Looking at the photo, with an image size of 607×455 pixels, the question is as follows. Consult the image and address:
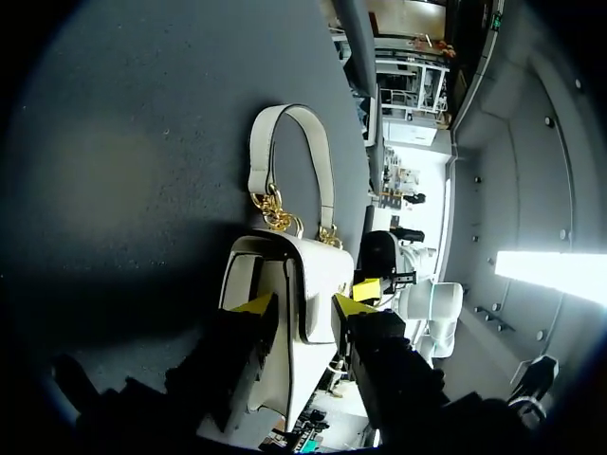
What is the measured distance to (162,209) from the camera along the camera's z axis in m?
0.069

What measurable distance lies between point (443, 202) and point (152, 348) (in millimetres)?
6200

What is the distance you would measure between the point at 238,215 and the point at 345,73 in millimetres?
1156

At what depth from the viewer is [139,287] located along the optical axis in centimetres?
6.0

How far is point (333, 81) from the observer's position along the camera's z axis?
242 mm

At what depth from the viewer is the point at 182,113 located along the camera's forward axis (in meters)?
0.066

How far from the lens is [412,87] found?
2526 millimetres

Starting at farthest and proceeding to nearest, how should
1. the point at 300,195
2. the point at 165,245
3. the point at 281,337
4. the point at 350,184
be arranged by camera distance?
the point at 350,184 > the point at 300,195 > the point at 281,337 > the point at 165,245

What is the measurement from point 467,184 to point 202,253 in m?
5.823

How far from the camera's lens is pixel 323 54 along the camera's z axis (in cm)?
19.4

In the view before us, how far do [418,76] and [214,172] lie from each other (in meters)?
3.657

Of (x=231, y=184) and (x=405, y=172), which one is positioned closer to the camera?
(x=231, y=184)

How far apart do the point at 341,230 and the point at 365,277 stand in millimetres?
116

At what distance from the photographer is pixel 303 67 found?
0.154 meters

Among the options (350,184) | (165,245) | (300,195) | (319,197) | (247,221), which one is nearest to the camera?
(165,245)

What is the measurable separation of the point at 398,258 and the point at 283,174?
276 millimetres

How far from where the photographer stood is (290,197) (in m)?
0.178

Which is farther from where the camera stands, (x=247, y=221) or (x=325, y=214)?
(x=325, y=214)

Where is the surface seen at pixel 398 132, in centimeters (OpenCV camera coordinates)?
(215.6, -211.2, 381.9)

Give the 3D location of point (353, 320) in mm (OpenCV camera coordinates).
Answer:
(23, 44, 83)

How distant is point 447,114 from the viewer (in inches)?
122.81

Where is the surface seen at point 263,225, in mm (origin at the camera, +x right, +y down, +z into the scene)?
(-29, 0, 143)

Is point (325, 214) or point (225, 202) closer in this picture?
point (225, 202)
